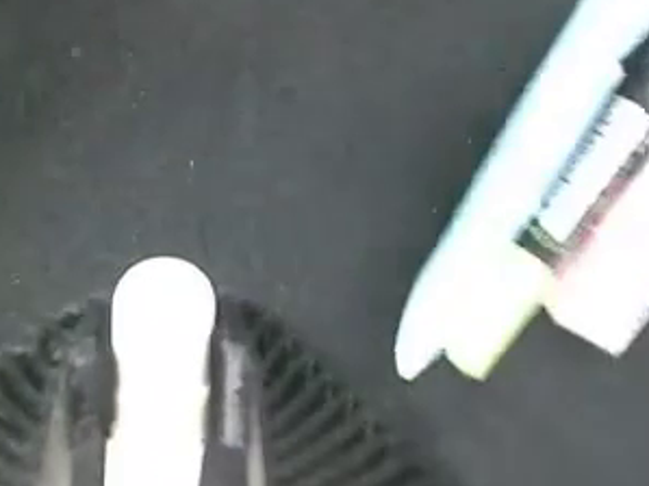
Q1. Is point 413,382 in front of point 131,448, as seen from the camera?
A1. No.

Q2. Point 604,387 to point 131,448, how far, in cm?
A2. 12.6 cm.

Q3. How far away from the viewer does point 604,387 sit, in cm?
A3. 22.0 cm.

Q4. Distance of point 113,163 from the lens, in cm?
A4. 19.1 cm.

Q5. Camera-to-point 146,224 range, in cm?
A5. 19.6 cm.

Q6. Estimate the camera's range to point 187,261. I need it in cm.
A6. 20.0 cm.

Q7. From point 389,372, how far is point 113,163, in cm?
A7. 7.4 cm.

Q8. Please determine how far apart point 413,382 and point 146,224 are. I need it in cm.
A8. 6.7 cm.

